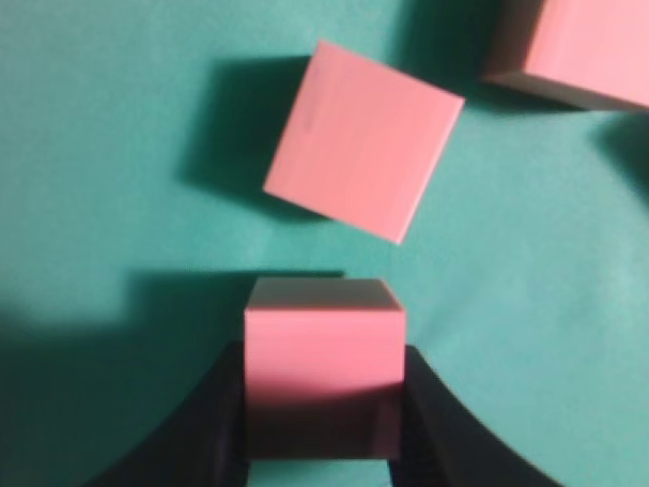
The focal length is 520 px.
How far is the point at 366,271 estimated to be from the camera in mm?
139

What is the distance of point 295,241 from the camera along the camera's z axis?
0.446ft

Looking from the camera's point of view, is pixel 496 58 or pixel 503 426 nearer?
pixel 496 58

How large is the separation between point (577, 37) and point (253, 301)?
80mm

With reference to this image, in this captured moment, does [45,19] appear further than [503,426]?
No

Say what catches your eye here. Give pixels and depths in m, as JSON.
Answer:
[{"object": "green table", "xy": [96, 150], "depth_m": 0.131}]

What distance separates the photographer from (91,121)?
0.425 ft

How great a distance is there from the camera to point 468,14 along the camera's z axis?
12.5 centimetres

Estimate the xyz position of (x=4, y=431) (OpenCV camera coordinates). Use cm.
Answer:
(-8.9, 5.2, 14.9)

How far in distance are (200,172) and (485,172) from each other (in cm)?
7.2

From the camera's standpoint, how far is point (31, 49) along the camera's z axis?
0.126 m

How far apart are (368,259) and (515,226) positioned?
39mm

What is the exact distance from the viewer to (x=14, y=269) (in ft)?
0.451

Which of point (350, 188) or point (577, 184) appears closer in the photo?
point (350, 188)

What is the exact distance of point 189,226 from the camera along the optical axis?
135 mm

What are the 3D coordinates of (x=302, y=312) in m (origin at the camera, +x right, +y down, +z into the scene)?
(-0.004, 0.013, 0.100)

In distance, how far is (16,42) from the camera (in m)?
0.126

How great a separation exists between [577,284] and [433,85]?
65 mm
